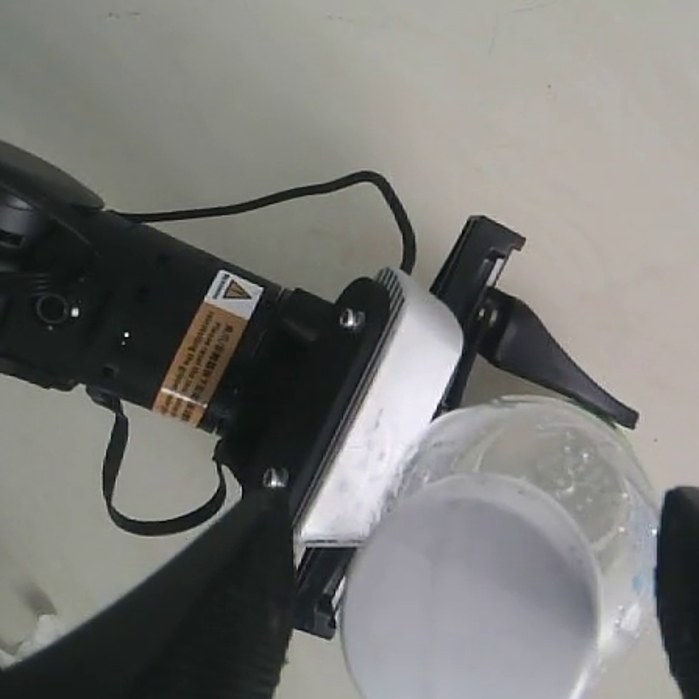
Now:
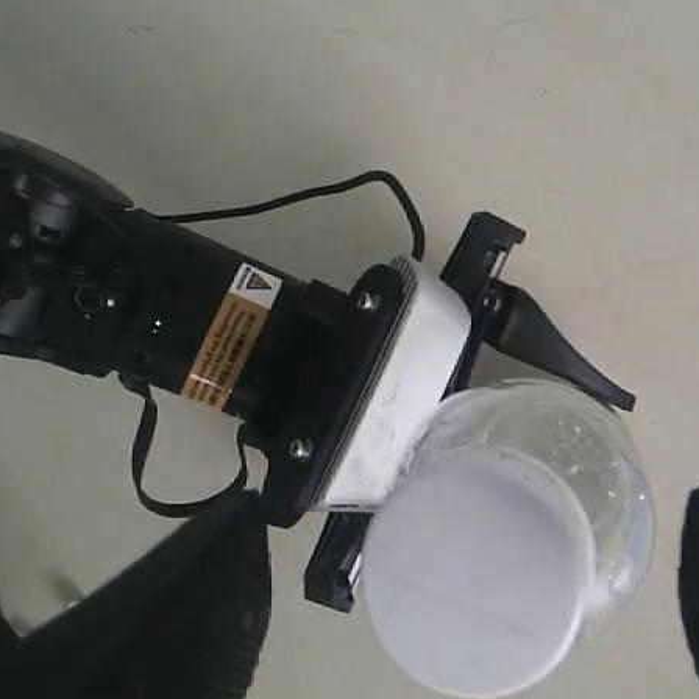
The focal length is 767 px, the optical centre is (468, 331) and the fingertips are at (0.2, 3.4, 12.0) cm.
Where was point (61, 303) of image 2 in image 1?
[21, 313]
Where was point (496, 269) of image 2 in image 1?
[493, 277]
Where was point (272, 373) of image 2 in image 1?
[250, 389]
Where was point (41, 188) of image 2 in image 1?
out of view
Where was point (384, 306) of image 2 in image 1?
[368, 323]
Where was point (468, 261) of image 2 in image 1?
[463, 269]
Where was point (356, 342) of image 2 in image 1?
[338, 360]
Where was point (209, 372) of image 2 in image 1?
[182, 386]
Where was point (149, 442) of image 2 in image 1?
[119, 458]
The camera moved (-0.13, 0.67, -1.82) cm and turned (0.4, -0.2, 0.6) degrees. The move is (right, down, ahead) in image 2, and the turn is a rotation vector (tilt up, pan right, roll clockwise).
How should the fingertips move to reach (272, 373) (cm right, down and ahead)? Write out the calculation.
Match in image 1: (250, 389)
Lens distortion: small
Without the rotation = (250, 389) rotated by (-0.4, 0.2, -0.6) degrees = (253, 397)
Parallax in y = 397 − 373 = 24 px
Pixels from centre = 397 − 331 = 66 px
Depth = (focal length × move down − pixels from centre × move ahead) ÷ parallax = (767 × 0.67 − 66 × (-1.82)) ÷ 24 = (513.89 − (-120.12)) ÷ 24 = 634.01 ÷ 24 = 26.4 cm
Right of the camera = (x − centre x) × depth ÷ focal length = (272 − 468) × 26.4 ÷ 767 = -6.7 cm
Down from the camera = (y − centre y) × depth ÷ focal length = (373 − 331) × 26.4 ÷ 767 = 1.4 cm
From the fingertips = (right, down, depth) − fingertips = (-6.7, 1.4, 26.4) − (0.2, 3.4, 12.0) = (-6.9, -2.0, 14.4) cm
Is that point where the fingertips would close? no
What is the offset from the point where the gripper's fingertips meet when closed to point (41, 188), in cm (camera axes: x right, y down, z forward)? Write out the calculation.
Match in image 1: out of view, so can't triangulate
Depth ≈ 24.6 cm
Right of the camera ≈ -13.5 cm
Down from the camera ≈ -4.6 cm
From the fingertips = (right, down, depth) − fingertips = (-13.5, -4.6, 24.6) − (0.2, 3.4, 12.0) = (-13.7, -8.0, 12.6) cm
Is that point where the fingertips would close? no
